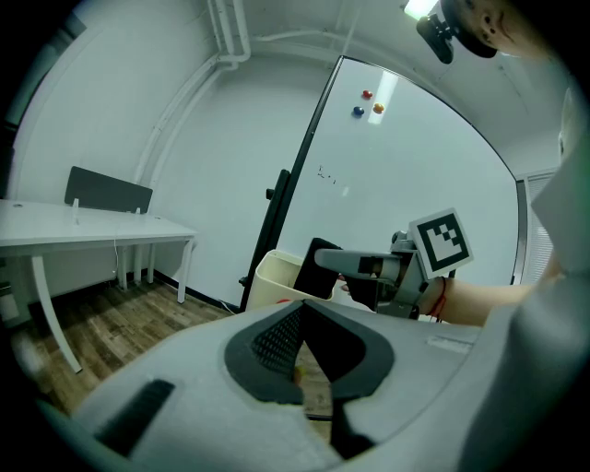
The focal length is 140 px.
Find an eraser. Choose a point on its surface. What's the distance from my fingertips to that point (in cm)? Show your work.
Where the fingertips would meet: pixel (306, 298), depth ≈ 11.0 cm
Eraser: pixel (318, 268), depth ≈ 19.4 cm
Ahead = object depth - fingertip depth = 19.4 - 11.0 = 8.4 cm
Right of the fingertips ≈ 2.2 cm
Down from the fingertips ≈ -0.5 cm
Total distance = √(ahead² + right² + down²) = √(8.4² + 2.2² + (-0.5)²) = 8.7 cm
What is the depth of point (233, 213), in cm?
118.8
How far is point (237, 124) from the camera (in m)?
1.141
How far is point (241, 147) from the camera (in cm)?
115.3
